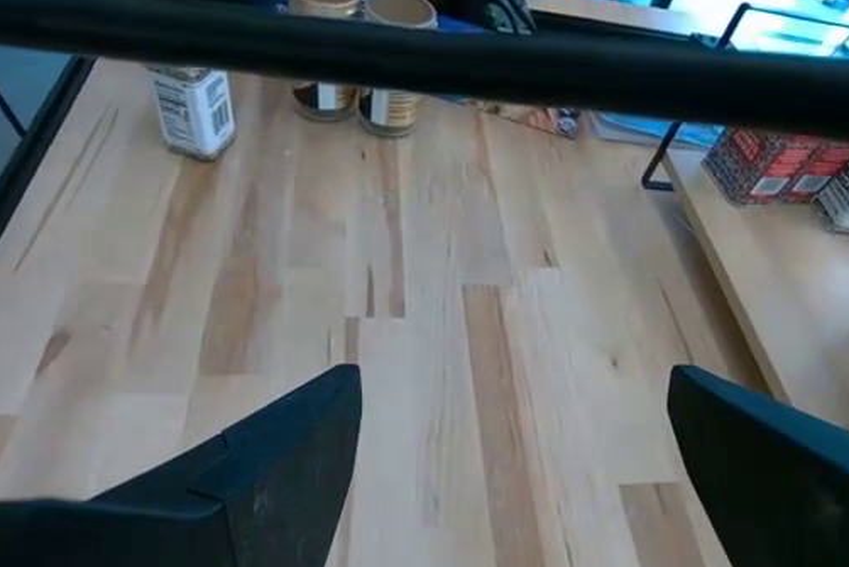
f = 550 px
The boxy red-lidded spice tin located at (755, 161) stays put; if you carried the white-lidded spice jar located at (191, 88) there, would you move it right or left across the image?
right

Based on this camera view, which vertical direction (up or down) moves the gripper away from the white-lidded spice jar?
down

